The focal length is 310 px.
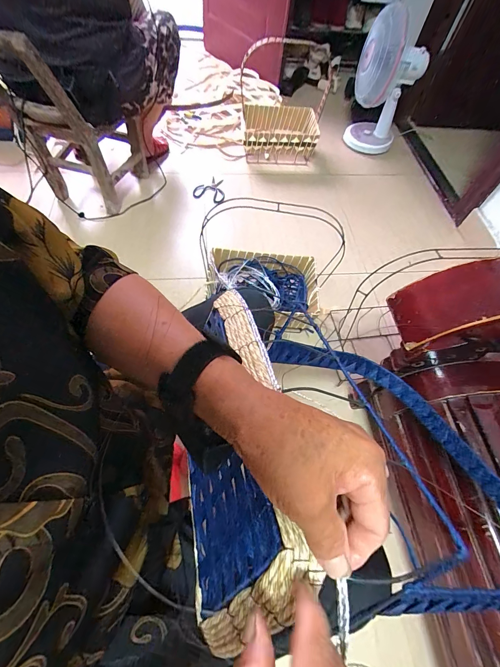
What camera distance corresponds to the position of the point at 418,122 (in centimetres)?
172.8

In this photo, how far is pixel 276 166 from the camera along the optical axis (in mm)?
1466

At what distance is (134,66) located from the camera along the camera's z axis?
35.27 inches

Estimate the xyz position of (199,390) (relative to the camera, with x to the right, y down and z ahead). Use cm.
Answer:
(-3.4, 3.9, 20.7)

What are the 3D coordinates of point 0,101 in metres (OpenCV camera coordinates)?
(-0.755, -0.700, 0.913)

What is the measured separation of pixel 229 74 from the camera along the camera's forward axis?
1680 millimetres

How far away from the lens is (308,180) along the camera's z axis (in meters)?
1.406

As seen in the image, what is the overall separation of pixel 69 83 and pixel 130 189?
49.1 centimetres

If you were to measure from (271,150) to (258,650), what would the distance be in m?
1.599

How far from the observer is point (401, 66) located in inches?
52.18

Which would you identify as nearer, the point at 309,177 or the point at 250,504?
the point at 250,504

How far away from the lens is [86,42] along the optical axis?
2.589ft

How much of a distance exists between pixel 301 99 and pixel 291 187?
117.6cm

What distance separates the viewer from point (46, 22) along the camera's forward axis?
2.386 ft

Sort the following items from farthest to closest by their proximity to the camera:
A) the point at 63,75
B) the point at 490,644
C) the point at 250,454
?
the point at 63,75
the point at 490,644
the point at 250,454

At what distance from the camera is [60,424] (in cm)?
19.8

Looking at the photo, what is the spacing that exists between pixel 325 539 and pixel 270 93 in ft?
6.772

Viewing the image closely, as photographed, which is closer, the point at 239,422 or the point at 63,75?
the point at 239,422

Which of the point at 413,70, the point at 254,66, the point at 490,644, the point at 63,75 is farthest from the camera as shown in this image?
the point at 254,66

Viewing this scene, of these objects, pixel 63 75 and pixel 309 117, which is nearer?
pixel 63 75

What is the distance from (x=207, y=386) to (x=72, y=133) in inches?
44.78

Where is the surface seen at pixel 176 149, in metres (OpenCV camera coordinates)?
(-0.350, -0.880, 1.454)

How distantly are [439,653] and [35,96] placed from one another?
1.763 meters
